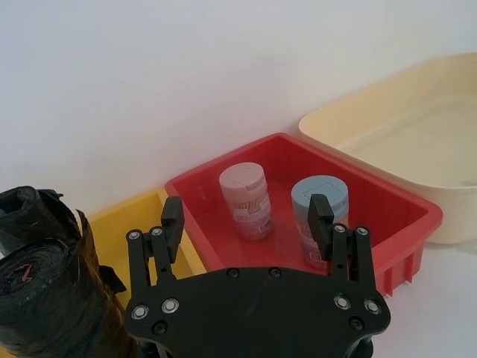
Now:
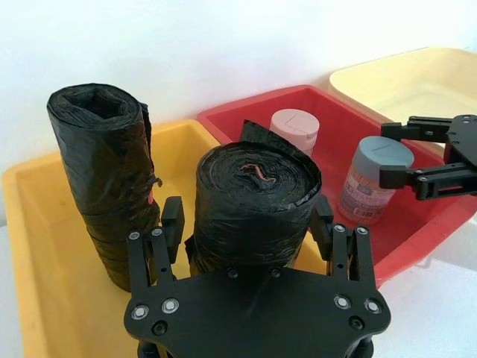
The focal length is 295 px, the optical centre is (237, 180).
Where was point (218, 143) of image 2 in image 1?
hidden
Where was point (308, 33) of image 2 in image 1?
[264, 88]
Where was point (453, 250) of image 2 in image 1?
[446, 293]
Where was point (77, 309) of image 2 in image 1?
out of view
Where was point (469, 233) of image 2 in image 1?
[473, 268]
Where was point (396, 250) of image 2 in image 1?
hidden
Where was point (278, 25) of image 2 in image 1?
[226, 91]
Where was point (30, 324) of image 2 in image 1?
out of view
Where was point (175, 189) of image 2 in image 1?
hidden
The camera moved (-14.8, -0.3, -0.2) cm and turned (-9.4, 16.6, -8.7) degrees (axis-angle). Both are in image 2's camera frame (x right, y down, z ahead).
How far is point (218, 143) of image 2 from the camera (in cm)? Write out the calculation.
Same point in image 1: hidden, so can't triangulate
Depth ≈ 30.8 cm
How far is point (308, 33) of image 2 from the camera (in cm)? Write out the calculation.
Same point in image 1: (264, 88)
Lens distortion: small
With the camera's turn undone = (264, 88) rotated by (9.4, -16.6, 8.7) degrees = (196, 29)
Parallax in x = 196 − 308 = -112 px
Pixels from centre = 196 − 237 = -41 px
Depth = (focal length × move right − pixels from centre × move ahead) ÷ parallax = (295 × (-14.8) − (-41) × (-0.2)) ÷ (-112) = (-4366 − 8.2) ÷ (-112) = -4374.2 ÷ (-112) = 39.1 cm
